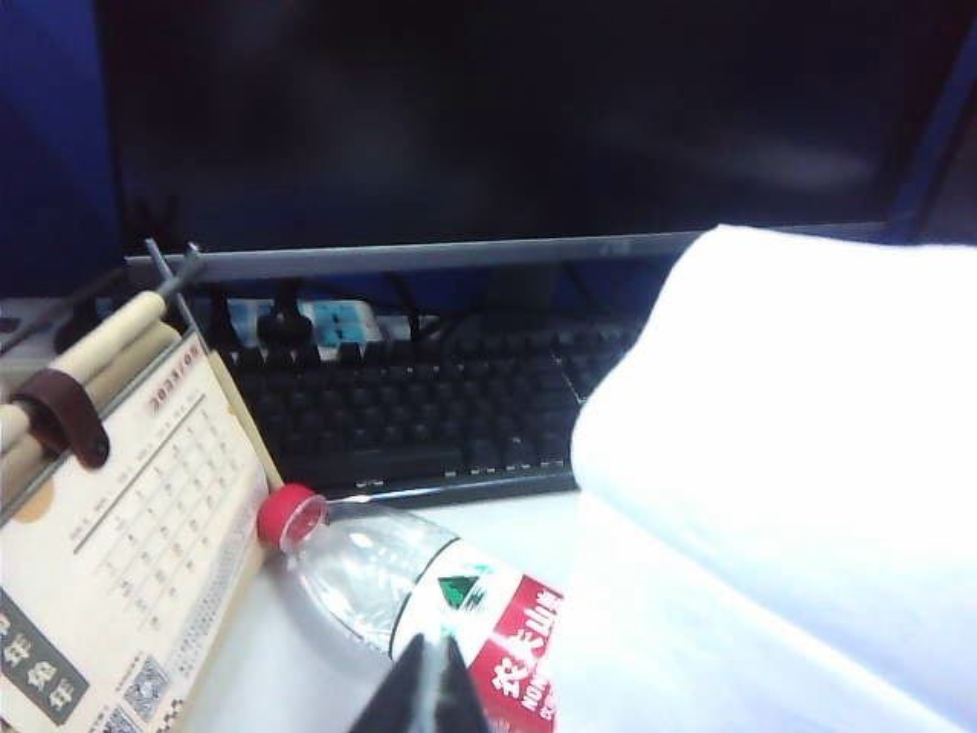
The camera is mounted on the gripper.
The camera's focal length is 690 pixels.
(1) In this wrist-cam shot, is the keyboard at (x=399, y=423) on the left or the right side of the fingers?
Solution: Left, judging by the image.
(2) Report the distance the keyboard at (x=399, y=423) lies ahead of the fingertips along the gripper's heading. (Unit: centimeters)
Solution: 31.0 centimeters along the approach axis.
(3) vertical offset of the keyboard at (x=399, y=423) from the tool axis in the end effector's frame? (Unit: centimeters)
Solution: The gripper should go 16.9 centimeters down.
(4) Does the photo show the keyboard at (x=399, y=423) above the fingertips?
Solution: Yes.
